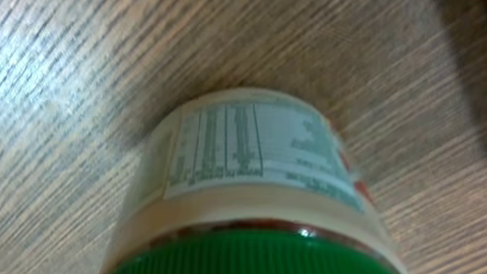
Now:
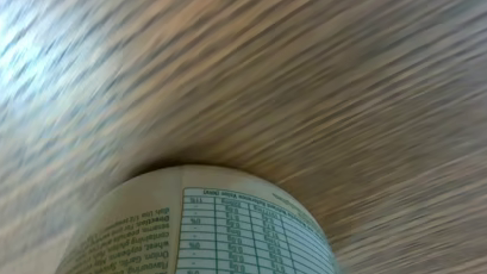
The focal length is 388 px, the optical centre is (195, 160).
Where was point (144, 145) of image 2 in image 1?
[150, 94]
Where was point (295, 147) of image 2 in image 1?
[266, 74]
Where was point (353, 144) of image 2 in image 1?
[309, 64]
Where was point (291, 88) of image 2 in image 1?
[252, 27]
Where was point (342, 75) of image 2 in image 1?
[288, 9]
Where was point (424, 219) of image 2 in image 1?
[383, 120]
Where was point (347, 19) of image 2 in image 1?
out of view
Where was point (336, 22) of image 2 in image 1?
out of view
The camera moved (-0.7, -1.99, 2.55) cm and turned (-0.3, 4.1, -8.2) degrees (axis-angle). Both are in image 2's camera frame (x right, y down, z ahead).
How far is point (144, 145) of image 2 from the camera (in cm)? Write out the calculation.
In image 1: (150, 94)
Lens distortion: small
Corrected for the turn = (150, 94) rotated by (0.3, -4.1, 8.2) degrees = (132, 83)
Parallax in y = 83 - 145 = -62 px
Pixels from centre = 83 - 160 = -77 px
Depth = (focal length * move down - pixels from centre * move ahead) / parallax = (388 * (-1.99) - (-77) * 2.55) / (-62) = (-772.12 - (-196.35)) / (-62) = -575.77 / (-62) = 9.3 cm
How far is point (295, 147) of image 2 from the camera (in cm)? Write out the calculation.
In image 1: (266, 74)
Lens distortion: small
Corrected for the turn = (266, 74) rotated by (0.3, -4.1, 8.2) degrees = (249, 82)
Parallax in y = 82 - 147 = -65 px
Pixels from centre = 82 - 160 = -78 px
Depth = (focal length * move down - pixels from centre * move ahead) / parallax = (388 * (-1.99) - (-78) * 2.55) / (-65) = (-772.12 - (-198.9)) / (-65) = -573.22 / (-65) = 8.8 cm
